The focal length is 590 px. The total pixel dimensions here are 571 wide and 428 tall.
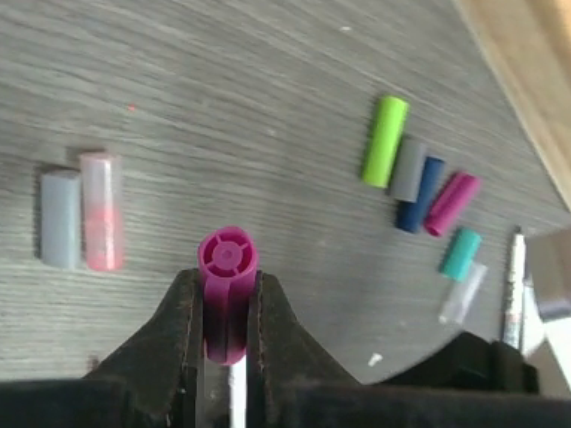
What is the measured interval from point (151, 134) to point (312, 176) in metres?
0.085

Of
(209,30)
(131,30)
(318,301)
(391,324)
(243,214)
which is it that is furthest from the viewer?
(391,324)

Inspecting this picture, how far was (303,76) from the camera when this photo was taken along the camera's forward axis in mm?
243

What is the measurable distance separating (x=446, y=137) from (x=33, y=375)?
0.239 metres

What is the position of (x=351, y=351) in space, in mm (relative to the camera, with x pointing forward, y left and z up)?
(319, -35, -74)

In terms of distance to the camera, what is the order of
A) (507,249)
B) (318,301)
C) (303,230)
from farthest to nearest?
(507,249) > (318,301) > (303,230)

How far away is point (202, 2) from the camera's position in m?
0.201

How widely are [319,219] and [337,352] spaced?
0.081 meters

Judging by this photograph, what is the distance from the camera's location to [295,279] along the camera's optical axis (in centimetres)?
27.2

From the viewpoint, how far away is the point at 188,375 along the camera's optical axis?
83 mm

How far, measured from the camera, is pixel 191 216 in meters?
0.222

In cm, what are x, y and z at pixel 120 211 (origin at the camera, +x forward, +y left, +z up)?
(19.1, 5.5, 0.1)

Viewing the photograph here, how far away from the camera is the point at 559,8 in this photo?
0.870 feet

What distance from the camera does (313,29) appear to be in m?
0.240

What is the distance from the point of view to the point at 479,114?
34.2 cm

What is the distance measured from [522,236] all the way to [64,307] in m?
0.323

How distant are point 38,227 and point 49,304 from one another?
2.8cm

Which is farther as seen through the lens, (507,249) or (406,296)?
(507,249)

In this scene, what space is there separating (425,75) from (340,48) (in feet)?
0.211

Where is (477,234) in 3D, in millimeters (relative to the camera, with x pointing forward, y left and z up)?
(379, -120, -13)

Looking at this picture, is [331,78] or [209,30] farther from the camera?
[331,78]

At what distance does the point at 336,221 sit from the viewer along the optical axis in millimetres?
281

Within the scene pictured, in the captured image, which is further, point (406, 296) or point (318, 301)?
point (406, 296)
